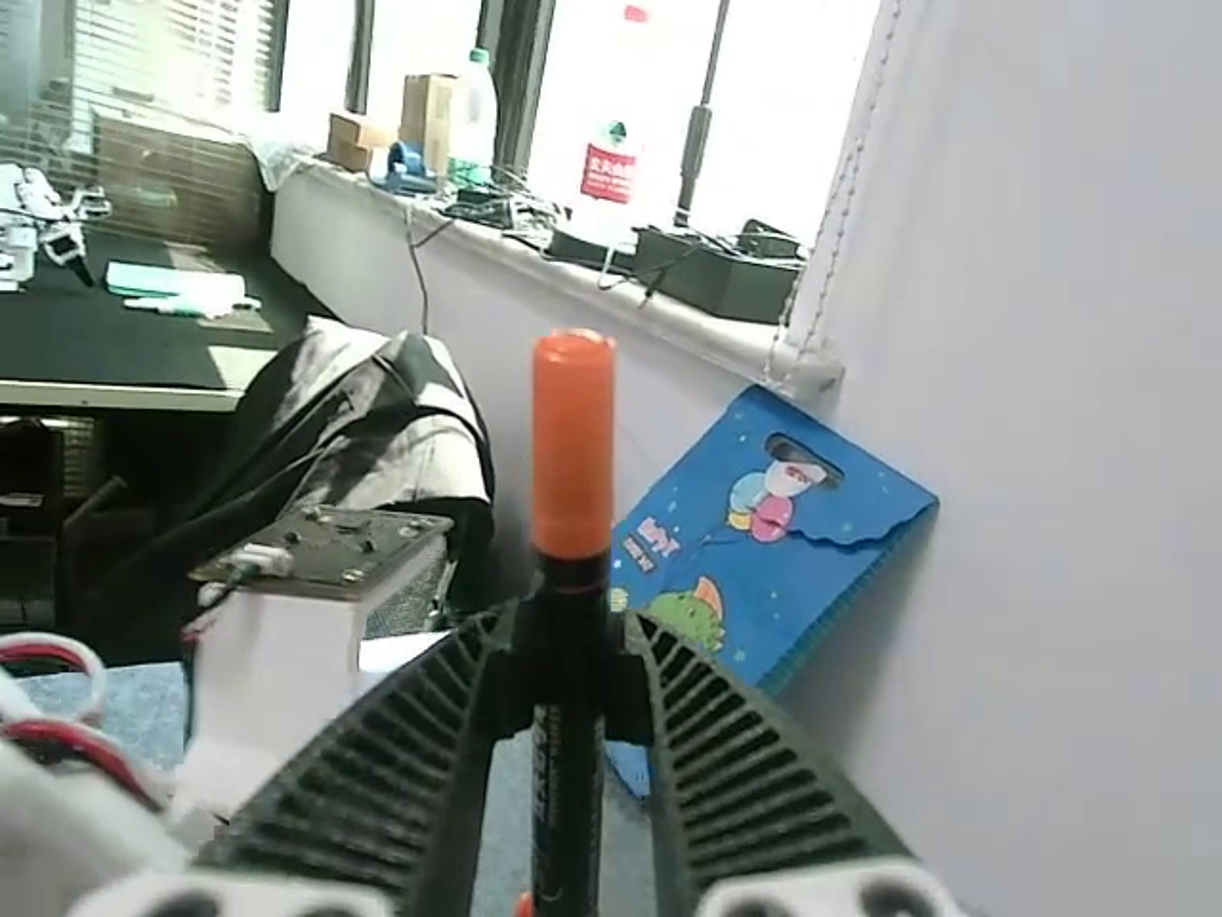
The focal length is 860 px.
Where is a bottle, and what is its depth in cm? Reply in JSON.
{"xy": [472, 104], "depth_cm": 118.7}
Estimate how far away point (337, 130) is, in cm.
139.0
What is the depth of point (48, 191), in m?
1.092
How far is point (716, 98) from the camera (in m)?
0.836
